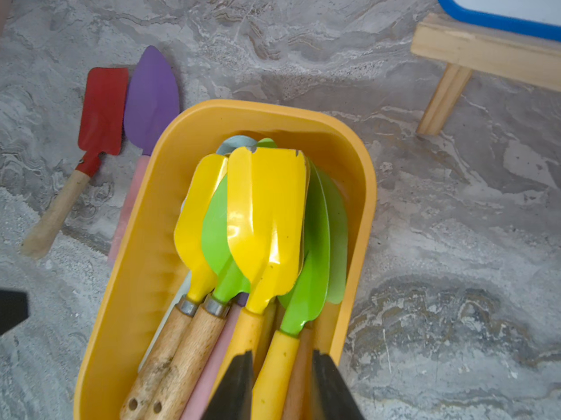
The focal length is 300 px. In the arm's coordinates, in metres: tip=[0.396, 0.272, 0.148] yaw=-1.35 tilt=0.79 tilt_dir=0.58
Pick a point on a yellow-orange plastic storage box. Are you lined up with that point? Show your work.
Yellow-orange plastic storage box: pixel (148, 273)
Where the gripper would land, going straight down: (330, 337)
Error right in the picture ≈ -0.148 m
Error up in the picture ≈ 0.033 m
Picture right, in the arm's axes = (cos(yaw), sin(yaw)) = (cos(-1.35), sin(-1.35)) = (0.219, -0.976)
Picture up, in the arm's axes = (-sin(yaw), cos(yaw)) = (0.976, 0.219)
Move = error right × picture right + error up × picture up = -0.148 × (0.219, -0.976) + 0.033 × (0.976, 0.219) = (0.000, 0.152) m
New position = tip + move = (0.396, 0.272) + (0.000, 0.152) = (0.396, 0.424) m
Distance to move = √(0.000² + 0.152²) = 0.152 m
Lined up (within 0.02 m)? 0.152 ≥ 0.02, so no
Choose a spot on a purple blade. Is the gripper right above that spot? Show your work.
Purple blade: pixel (151, 110)
Where the gripper would land, going straight down: (330, 337)
Error right in the picture ≈ -0.191 m
Error up in the picture ≈ 0.189 m
Picture right, in the arm's axes = (cos(yaw), sin(yaw)) = (cos(-1.35), sin(-1.35)) = (0.219, -0.976)
Picture up, in the arm's axes = (-sin(yaw), cos(yaw)) = (0.976, 0.219)
Move = error right × picture right + error up × picture up = -0.191 × (0.219, -0.976) + 0.189 × (0.976, 0.219) = (0.143, 0.228) m
New position = tip + move = (0.396, 0.272) + (0.143, 0.228) = (0.539, 0.500) m
Distance to move = √(0.143² + 0.228²) = 0.269 m
Lined up (within 0.02 m)? 0.269 ≥ 0.02, so no
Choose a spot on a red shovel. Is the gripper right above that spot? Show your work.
Red shovel: pixel (101, 132)
Where the gripper would land, going straight down: (330, 337)
Error right in the picture ≈ -0.260 m
Error up in the picture ≈ 0.178 m
Picture right, in the arm's axes = (cos(yaw), sin(yaw)) = (cos(-1.35), sin(-1.35)) = (0.219, -0.976)
Picture up, in the arm's axes = (-sin(yaw), cos(yaw)) = (0.976, 0.219)
Move = error right × picture right + error up × picture up = -0.260 × (0.219, -0.976) + 0.178 × (0.976, 0.219) = (0.117, 0.293) m
New position = tip + move = (0.396, 0.272) + (0.117, 0.293) = (0.513, 0.565) m
Distance to move = √(0.117² + 0.293²) = 0.315 m
Lined up (within 0.02 m)? 0.315 ≥ 0.02, so no
